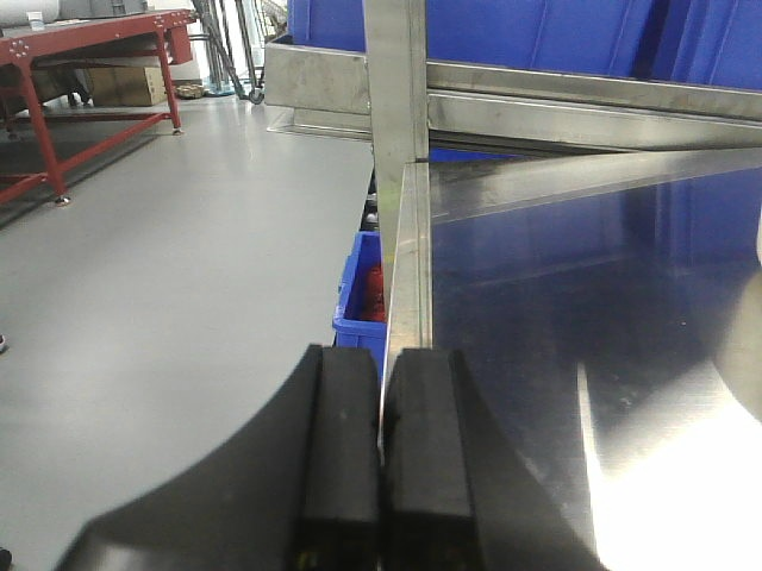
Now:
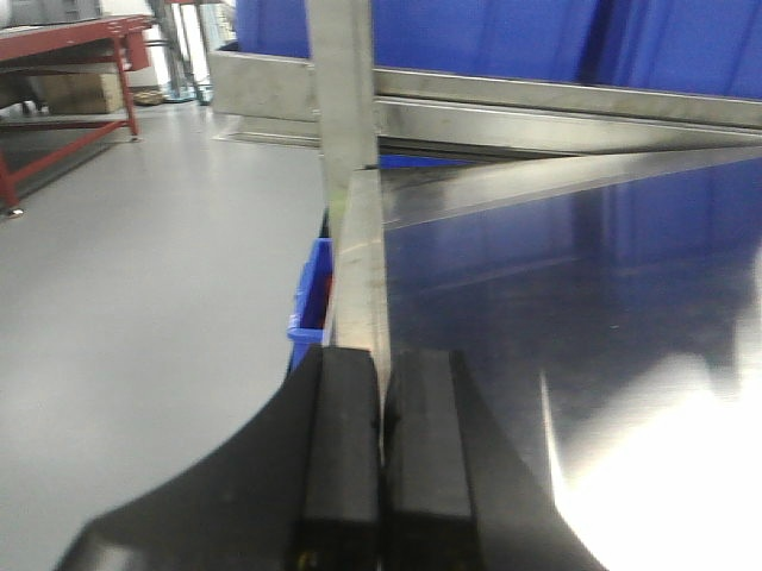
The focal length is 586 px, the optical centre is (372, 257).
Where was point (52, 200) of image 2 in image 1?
[98, 189]
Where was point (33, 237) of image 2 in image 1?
[80, 225]
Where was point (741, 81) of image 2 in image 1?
out of view
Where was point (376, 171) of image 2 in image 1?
[427, 165]
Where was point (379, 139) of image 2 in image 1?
[429, 133]
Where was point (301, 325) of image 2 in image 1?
[346, 316]
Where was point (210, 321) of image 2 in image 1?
[248, 311]
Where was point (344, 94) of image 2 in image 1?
[397, 87]
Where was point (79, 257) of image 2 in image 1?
[123, 245]
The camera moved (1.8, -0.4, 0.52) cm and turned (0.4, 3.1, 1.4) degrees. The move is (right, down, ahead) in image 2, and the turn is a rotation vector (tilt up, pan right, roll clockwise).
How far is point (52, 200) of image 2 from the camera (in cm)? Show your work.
Match in image 1: (98, 189)
Lens distortion: small
With the camera's turn undone = (98, 189) rotated by (-0.4, -3.1, -1.4) degrees = (57, 199)
Parallax in x = 57 - 52 = 5 px, too small to triangulate
Estimated depth: about 276.1 cm
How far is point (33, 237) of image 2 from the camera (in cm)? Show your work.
Match in image 1: (80, 225)
Lens distortion: small
With the camera's turn undone = (80, 225) rotated by (-0.4, -3.1, -1.4) degrees = (39, 236)
Parallax in x = 39 - 33 = 6 px, too small to triangulate
Estimated depth: about 237.4 cm
